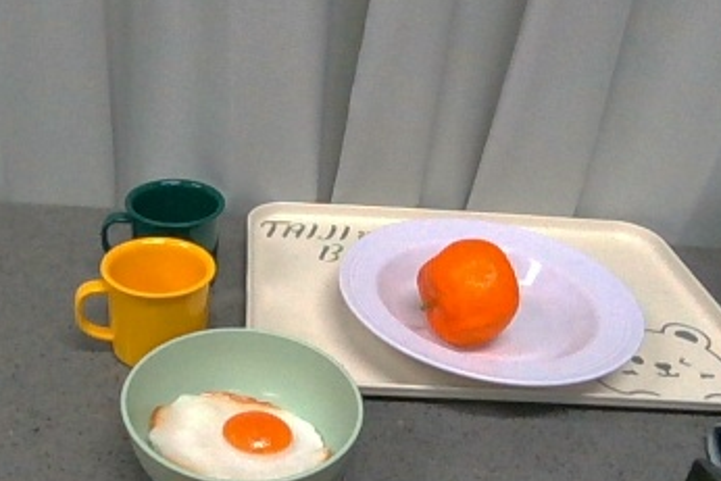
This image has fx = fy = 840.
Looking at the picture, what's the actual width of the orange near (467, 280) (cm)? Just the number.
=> 6.4
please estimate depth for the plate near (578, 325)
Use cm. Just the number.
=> 63.3
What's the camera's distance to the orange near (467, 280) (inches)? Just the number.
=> 22.5
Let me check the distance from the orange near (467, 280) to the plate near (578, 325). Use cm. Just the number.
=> 12.2
